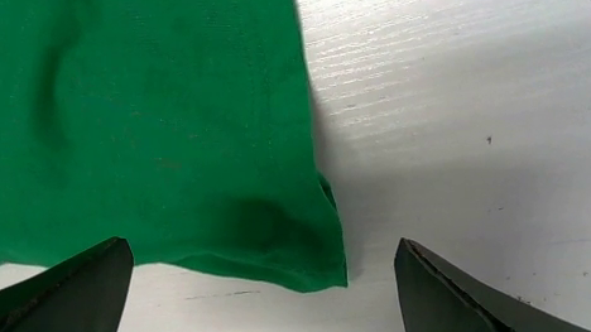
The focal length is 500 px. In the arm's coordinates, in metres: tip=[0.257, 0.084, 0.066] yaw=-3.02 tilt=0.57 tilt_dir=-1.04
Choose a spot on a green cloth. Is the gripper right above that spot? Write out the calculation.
Green cloth: pixel (94, 80)
Going straight down, the gripper lands at: (300, 190)
Error right in the image: about -0.087 m
Error up in the image: about 0.041 m
Image right, in the arm's axes = (cos(yaw), sin(yaw)) = (cos(-3.02), sin(-3.02)) = (-0.993, -0.121)
Image up, in the arm's axes = (-sin(yaw), cos(yaw)) = (0.121, -0.993)
Move = error right * image right + error up * image up = -0.087 * (-0.993, -0.121) + 0.041 * (0.121, -0.993) = (0.091, -0.030) m
Goal = tip + move = (0.257, 0.084) + (0.091, -0.030) = (0.348, 0.054) m
Length of the move = sqrt(0.091^2 + (-0.030)^2) = 0.096 m
Lined up (within 0.02 m)? 0.096 >= 0.02, so no
